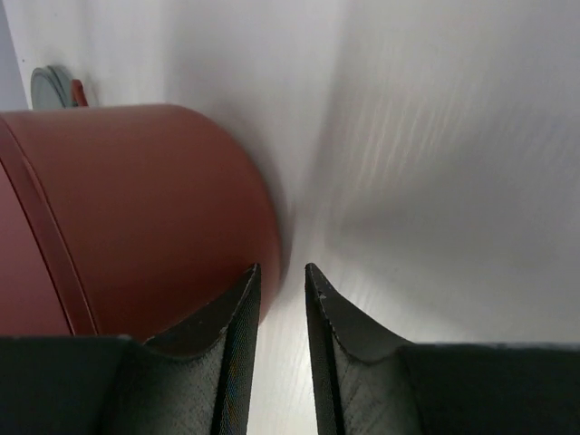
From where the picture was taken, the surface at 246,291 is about 11.1 centimetres away.
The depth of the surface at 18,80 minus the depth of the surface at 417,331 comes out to 37.7 centimetres.
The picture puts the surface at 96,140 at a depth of 12.2 centimetres.
